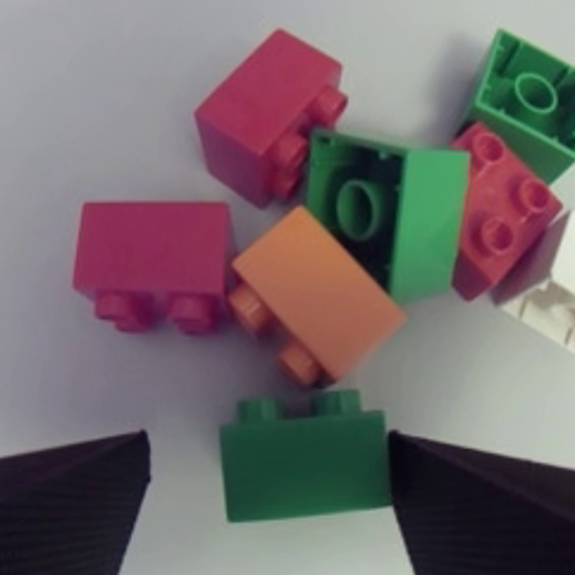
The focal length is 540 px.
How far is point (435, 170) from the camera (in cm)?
10.0
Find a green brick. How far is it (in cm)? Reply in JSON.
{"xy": [304, 464], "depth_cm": 10.0}
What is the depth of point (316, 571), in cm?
12.3
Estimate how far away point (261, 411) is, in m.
0.10
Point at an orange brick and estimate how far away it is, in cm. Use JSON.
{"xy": [304, 292], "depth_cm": 10.5}
